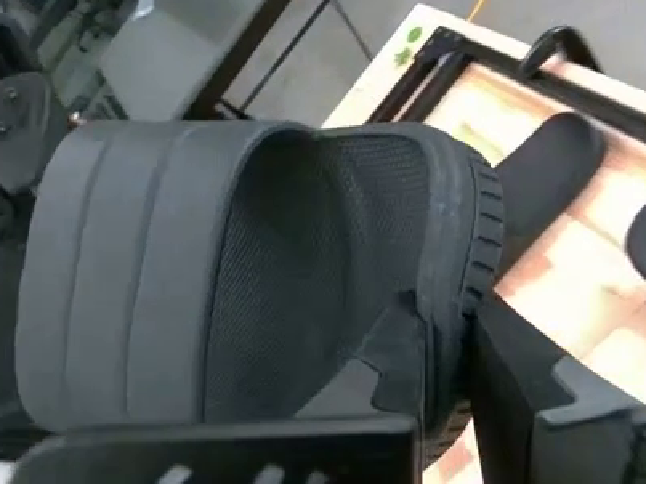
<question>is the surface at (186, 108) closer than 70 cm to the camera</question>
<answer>no</answer>
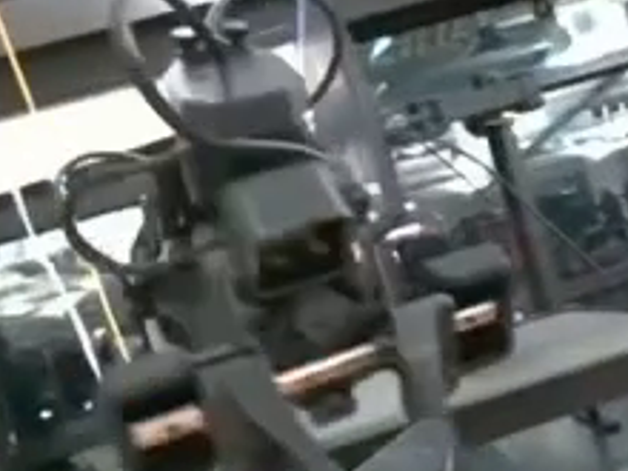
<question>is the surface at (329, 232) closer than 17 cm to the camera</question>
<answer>no</answer>
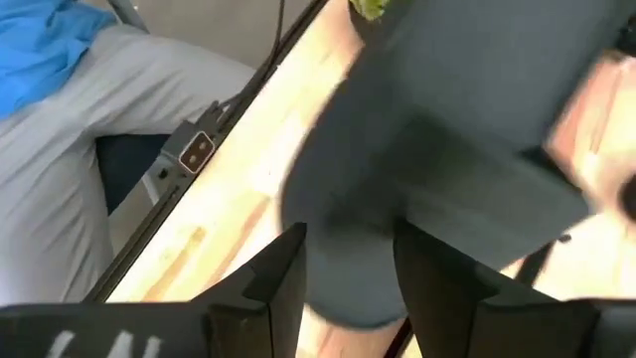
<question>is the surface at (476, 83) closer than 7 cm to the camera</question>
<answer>no</answer>
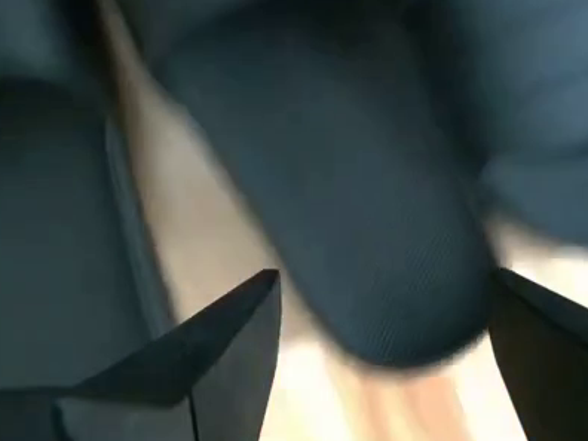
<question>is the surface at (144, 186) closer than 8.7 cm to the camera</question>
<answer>no</answer>
